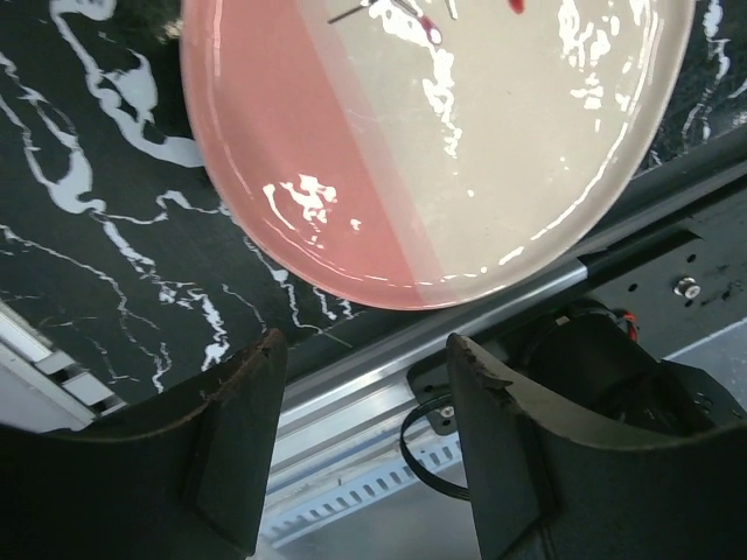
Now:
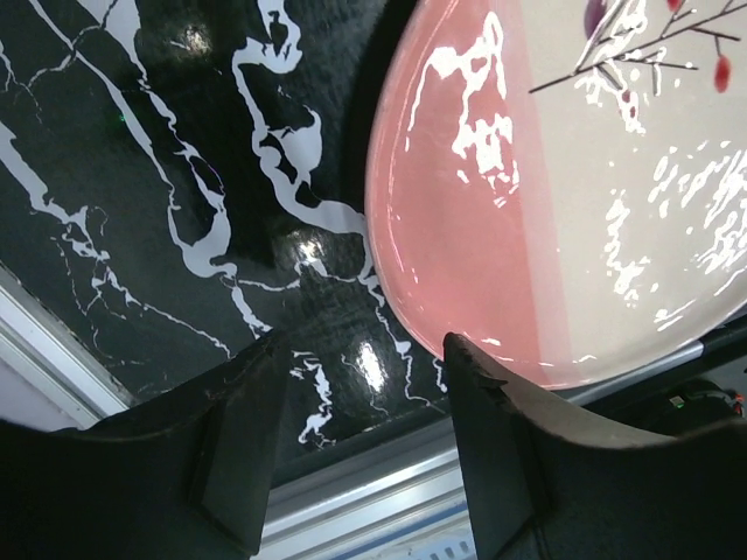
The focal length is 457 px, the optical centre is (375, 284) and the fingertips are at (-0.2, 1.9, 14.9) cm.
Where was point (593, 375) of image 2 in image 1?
[470, 294]
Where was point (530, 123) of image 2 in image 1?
[337, 52]
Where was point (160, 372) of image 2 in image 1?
[56, 306]
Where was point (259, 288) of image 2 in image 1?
[129, 222]
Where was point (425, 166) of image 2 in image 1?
[247, 101]
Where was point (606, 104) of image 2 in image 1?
[407, 29]
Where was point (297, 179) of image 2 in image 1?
[139, 118]
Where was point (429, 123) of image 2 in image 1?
[237, 56]
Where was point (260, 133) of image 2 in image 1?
[94, 76]
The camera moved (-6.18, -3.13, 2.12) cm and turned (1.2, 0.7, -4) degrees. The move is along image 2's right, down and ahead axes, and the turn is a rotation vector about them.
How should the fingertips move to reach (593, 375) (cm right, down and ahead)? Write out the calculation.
In image 1: (470, 294)
Lens distortion: small
Corrected for the turn = (470, 294) rotated by (-1.2, -0.7, 4) degrees = (463, 310)
Shift in x = 463 - 593 = -130 px
Pixels from centre = 463 - 375 = 88 px
Depth = (focal length * move right - pixels from centre * move ahead) / shift = (457 * (-6.18) - 88 * 2.12) / (-130) = (-2824.26 - 186.56) / (-130) = -3010.82 / (-130) = 23.2 cm
Right of the camera ≈ 11.2 cm
Down from the camera ≈ 4.7 cm
From the fingertips = (right, down, depth) - fingertips = (11.2, 4.7, 23.2) - (-0.2, 1.9, 14.9) = (11.4, 2.8, 8.3) cm
Between the fingers? no
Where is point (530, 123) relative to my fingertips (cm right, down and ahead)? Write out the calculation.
In image 1: (337, 52)
Lens distortion: small
Corrected for the turn = (337, 52) rotated by (-1.2, -0.7, 4) degrees = (348, 61)
Shift in x = 348 - 530 = -182 px
Pixels from centre = 348 - 375 = -27 px
Depth = (focal length * move right - pixels from centre * move ahead) / shift = (457 * (-6.18) - (-27) * 2.12) / (-182) = (-2824.26 - (-57.24)) / (-182) = -2767.02 / (-182) = 15.2 cm
Right of the camera = (x - centre x) * depth / focal length = (530 - 375) * 15.2 / 457 = 5.2 cm
Down from the camera = (y - centre y) * depth / focal length = (123 - 284) * 15.2 / 457 = -5.4 cm
From the fingertips = (right, down, depth) - fingertips = (5.2, -5.4, 15.2) - (-0.2, 1.9, 14.9) = (5.4, -7.3, 0.3) cm
Between the fingers? no
